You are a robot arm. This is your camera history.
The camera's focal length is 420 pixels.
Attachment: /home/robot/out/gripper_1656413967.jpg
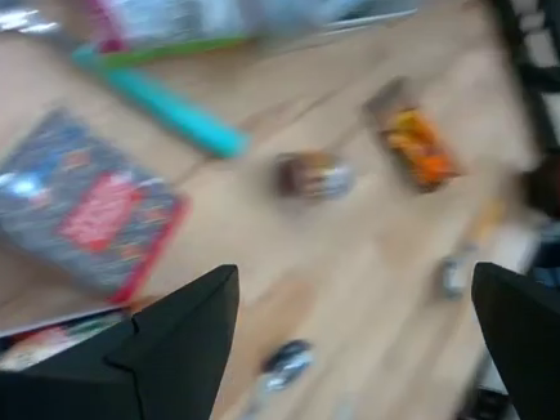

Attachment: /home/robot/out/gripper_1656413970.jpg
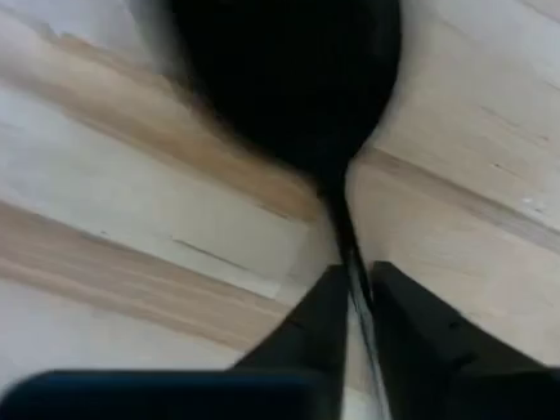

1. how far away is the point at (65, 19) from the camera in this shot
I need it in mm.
81
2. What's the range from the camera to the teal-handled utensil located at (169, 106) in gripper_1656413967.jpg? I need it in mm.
265
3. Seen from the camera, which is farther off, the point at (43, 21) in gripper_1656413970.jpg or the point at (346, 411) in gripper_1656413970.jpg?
point at (346, 411) in gripper_1656413970.jpg
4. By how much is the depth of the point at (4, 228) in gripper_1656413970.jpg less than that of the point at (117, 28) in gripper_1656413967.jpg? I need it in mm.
117
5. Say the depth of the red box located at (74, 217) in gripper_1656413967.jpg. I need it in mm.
200
